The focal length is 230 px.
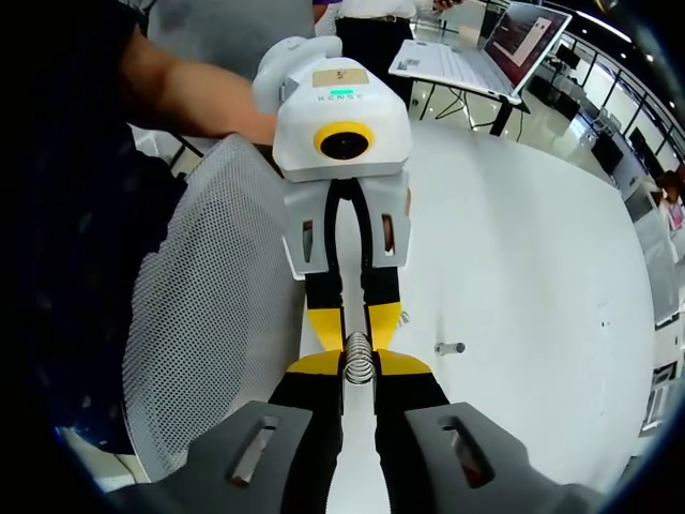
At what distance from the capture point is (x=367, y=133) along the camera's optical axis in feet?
0.303

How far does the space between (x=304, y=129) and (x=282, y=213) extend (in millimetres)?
214

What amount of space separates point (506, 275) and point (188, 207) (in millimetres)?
410

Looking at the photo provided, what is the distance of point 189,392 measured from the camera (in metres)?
0.148

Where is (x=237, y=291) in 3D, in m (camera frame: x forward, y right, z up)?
(0.228, -0.127, -0.044)

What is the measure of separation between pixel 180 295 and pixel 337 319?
0.150m

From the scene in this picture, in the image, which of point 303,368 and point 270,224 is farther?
point 270,224

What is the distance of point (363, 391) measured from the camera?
0.229m

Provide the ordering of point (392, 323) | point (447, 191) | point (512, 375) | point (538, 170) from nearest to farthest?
point (392, 323) < point (512, 375) < point (447, 191) < point (538, 170)

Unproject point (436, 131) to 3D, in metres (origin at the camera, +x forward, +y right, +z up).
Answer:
(0.435, 0.192, 0.274)

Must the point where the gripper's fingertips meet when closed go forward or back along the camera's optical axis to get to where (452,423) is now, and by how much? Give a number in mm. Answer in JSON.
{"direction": "back", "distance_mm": 78}

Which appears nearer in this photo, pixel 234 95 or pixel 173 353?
pixel 173 353

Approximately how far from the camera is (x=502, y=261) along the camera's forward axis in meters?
0.296

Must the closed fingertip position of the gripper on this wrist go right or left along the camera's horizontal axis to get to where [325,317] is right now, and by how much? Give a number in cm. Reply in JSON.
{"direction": "left", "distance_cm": 2.0}

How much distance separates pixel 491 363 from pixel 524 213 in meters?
0.285

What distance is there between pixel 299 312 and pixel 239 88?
0.280 m

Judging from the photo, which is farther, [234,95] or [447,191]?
[447,191]

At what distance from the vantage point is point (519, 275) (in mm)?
284

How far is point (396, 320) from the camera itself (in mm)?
138

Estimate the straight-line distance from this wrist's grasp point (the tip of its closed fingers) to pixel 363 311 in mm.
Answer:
148

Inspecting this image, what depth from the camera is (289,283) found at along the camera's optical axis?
296 mm

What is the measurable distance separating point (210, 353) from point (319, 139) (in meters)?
0.225

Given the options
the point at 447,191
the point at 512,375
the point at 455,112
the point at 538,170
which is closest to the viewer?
the point at 512,375

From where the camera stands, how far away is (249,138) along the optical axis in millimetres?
207

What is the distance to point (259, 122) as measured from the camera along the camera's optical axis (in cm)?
19.3

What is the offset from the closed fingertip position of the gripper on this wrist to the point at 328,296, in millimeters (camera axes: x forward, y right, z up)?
(15, -19, 34)

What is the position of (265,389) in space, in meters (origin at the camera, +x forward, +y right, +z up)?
(0.229, -0.105, -0.168)
